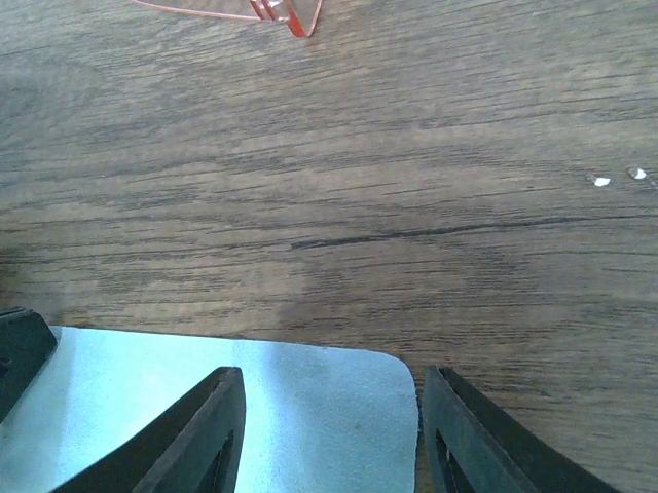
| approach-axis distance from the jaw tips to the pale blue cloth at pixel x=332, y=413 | 0.6 centimetres |
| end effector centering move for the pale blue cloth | left by 0.0 centimetres, then down by 1.3 centimetres |
